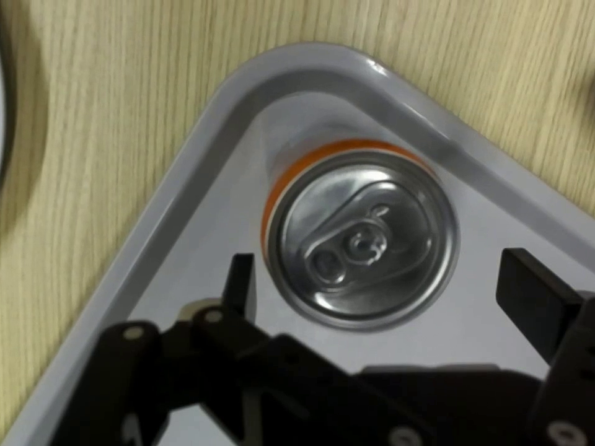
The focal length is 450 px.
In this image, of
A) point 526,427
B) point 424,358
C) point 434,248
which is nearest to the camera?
point 526,427

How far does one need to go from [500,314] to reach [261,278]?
13.3 cm

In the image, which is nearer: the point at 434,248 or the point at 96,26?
the point at 434,248

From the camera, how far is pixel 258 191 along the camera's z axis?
0.231 meters

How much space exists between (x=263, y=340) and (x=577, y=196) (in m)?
0.212

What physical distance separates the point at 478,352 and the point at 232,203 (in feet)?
0.525

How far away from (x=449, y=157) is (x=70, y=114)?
187 millimetres

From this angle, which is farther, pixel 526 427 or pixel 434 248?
pixel 434 248

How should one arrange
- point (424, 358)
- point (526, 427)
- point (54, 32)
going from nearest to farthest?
1. point (526, 427)
2. point (54, 32)
3. point (424, 358)

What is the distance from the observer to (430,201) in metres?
0.178

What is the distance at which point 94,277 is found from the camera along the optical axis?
0.241m

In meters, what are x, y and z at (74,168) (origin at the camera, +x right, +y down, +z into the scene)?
(-0.112, -0.028, 0.227)

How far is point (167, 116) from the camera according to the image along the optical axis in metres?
0.223

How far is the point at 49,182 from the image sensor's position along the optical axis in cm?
22.8

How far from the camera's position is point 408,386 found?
0.094m

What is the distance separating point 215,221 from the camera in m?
0.234

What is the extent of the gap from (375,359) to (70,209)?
183mm

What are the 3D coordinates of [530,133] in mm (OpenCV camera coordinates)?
(118, -46, 232)

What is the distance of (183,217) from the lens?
0.759ft

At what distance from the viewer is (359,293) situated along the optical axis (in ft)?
0.610

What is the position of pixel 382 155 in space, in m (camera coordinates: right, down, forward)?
(0.032, -0.026, 0.175)

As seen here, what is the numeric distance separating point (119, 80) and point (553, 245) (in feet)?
0.775

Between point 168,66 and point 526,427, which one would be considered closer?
point 526,427
